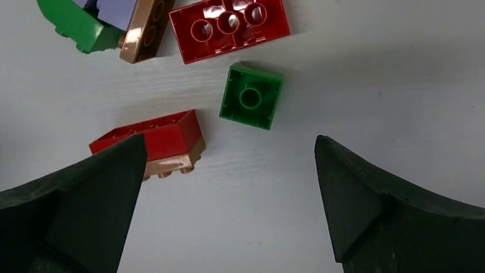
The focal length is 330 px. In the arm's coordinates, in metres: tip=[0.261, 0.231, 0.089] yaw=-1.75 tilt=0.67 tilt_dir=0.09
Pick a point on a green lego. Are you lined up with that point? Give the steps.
Green lego: pixel (253, 91)
Going straight down, the gripper lands at: (251, 113)
Gap right in the image ≈ 0.000 m
Gap up in the image ≈ 0.013 m
Image right, in the arm's axes = (cos(yaw), sin(yaw)) = (cos(-1.75), sin(-1.75)) = (-0.178, -0.984)
Image up, in the arm's axes = (-sin(yaw), cos(yaw)) = (0.984, -0.178)
Move = gap right × image right + gap up × image up = 0.000 × (-0.178, -0.984) + 0.013 × (0.984, -0.178) = (0.013, -0.002) m
New position = tip + move = (0.261, 0.231) + (0.013, -0.002) = (0.274, 0.229) m
Length of the move = √(0.013² + (-0.002)²) = 0.013 m
Lined up (within 0.02 m)? 0.013 < 0.02, so yes
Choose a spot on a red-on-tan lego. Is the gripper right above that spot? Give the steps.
Red-on-tan lego: pixel (173, 138)
Going straight down, the gripper lands at: (251, 113)
Gap right in the image ≈ -0.045 m
Gap up in the image ≈ -0.014 m
Image right, in the arm's axes = (cos(yaw), sin(yaw)) = (cos(-1.75), sin(-1.75)) = (-0.178, -0.984)
Image up, in the arm's axes = (-sin(yaw), cos(yaw)) = (0.984, -0.178)
Move = gap right × image right + gap up × image up = -0.045 × (-0.178, -0.984) + (-0.014) × (0.984, -0.178) = (-0.006, 0.047) m
New position = tip + move = (0.261, 0.231) + (-0.006, 0.047) = (0.255, 0.278) m
Length of the move = √((-0.006)² + 0.047²) = 0.047 m
Lined up (within 0.02 m)? 0.047 ≥ 0.02, so no
